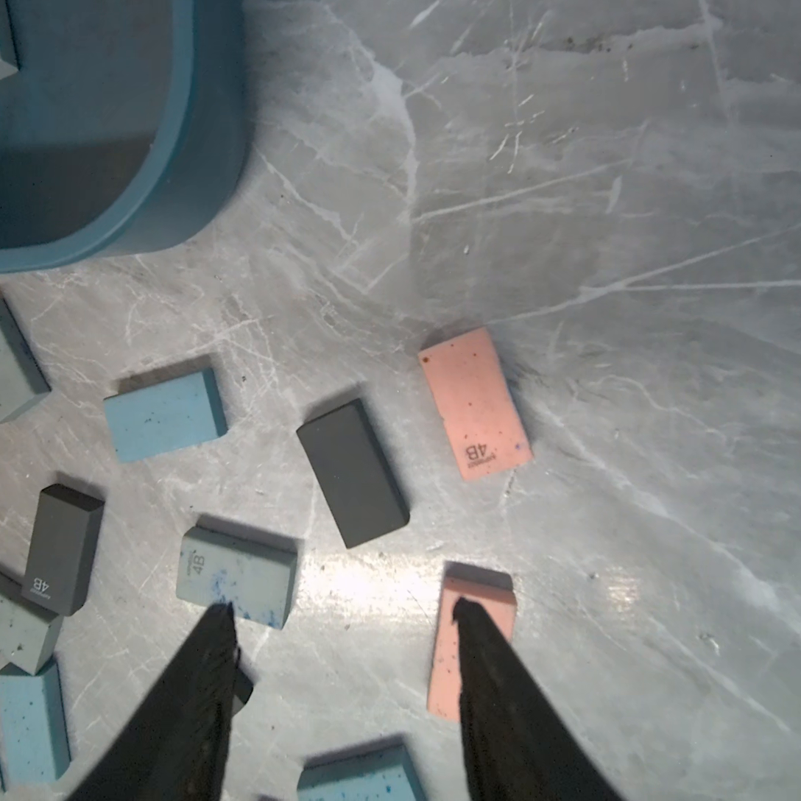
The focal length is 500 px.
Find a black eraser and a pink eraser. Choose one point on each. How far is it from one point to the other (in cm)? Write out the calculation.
Black eraser: at (349, 464), depth ≈ 17.7 cm
Pink eraser: at (467, 385), depth ≈ 16.7 cm
Offset across the image ≈ 4.8 cm
Depth offset = 17.7 - 16.7 = 1.0 cm
Straight-line distance = sqrt(offset across the image^2 + depth offset^2) = sqrt(4.8^2 + 1.0^2) = 4.9 cm
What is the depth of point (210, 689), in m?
0.077
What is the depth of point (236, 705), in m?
0.191
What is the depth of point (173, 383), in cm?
18.8
